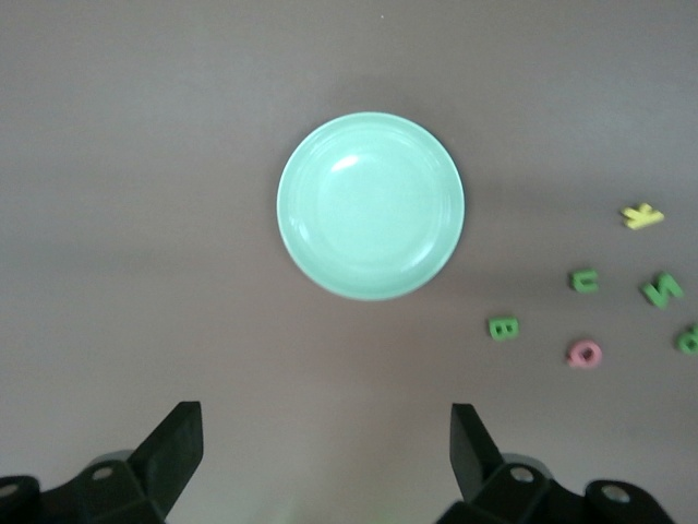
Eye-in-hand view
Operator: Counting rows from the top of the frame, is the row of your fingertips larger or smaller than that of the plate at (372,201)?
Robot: Larger.
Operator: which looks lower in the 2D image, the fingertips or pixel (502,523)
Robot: Pixel (502,523).
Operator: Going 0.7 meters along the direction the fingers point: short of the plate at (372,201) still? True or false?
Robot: False.
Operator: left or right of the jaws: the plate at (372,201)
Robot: right
